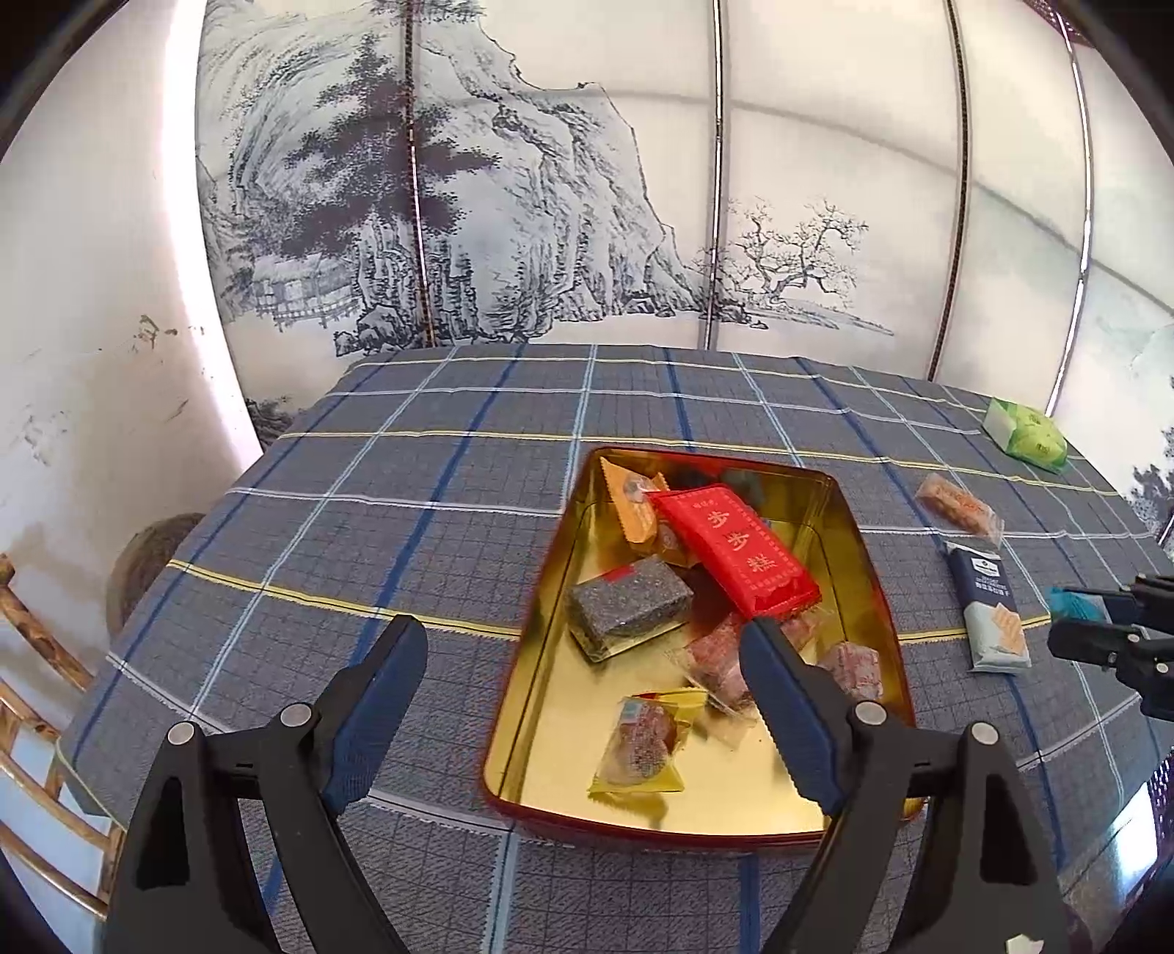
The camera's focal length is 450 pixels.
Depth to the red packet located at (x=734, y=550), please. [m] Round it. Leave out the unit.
0.24
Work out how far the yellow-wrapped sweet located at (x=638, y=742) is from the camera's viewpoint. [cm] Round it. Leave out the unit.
17
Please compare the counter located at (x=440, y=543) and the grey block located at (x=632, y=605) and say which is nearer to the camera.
grey block
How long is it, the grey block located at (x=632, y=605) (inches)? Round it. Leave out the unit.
3
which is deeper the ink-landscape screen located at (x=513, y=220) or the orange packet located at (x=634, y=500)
ink-landscape screen
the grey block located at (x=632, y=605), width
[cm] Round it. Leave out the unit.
4
